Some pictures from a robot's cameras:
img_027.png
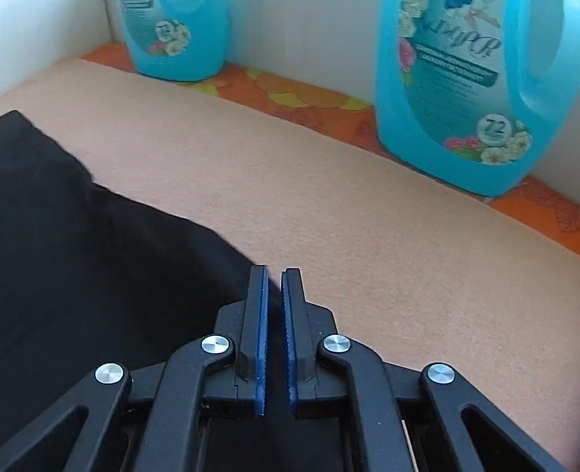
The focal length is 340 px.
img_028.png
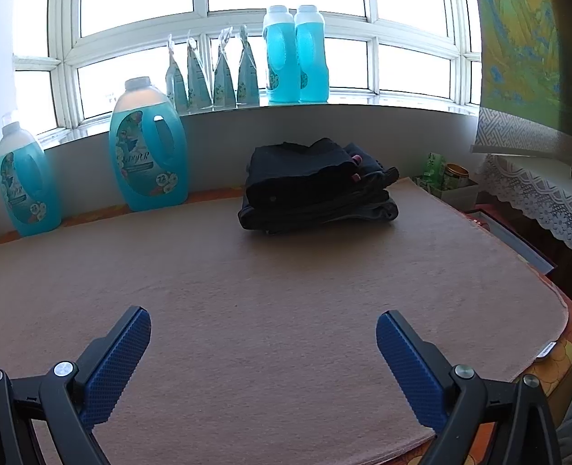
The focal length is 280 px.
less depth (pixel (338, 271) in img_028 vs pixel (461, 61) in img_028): pixel (338, 271) in img_028
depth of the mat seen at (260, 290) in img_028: 327 millimetres
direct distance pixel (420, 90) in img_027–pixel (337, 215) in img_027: 113 millimetres
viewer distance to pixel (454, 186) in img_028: 667 millimetres
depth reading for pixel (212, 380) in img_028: 218 millimetres
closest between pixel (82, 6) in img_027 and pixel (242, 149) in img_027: pixel (242, 149) in img_027
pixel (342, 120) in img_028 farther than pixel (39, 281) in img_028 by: 317 millimetres
